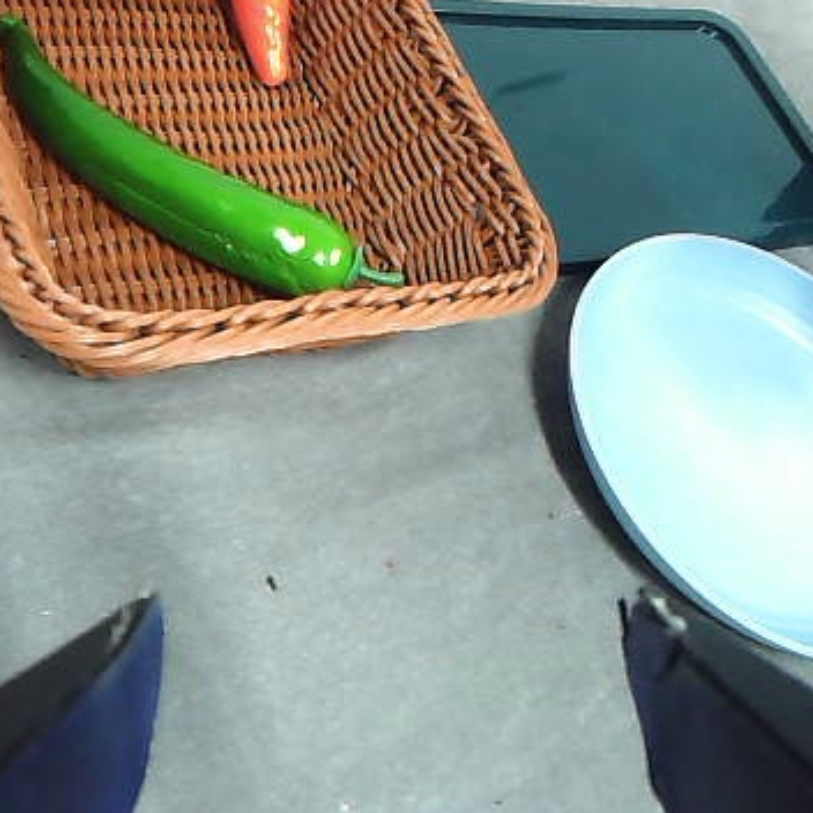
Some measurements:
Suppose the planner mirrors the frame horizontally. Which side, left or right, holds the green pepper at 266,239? right
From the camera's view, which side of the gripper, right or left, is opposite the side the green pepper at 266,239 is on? right
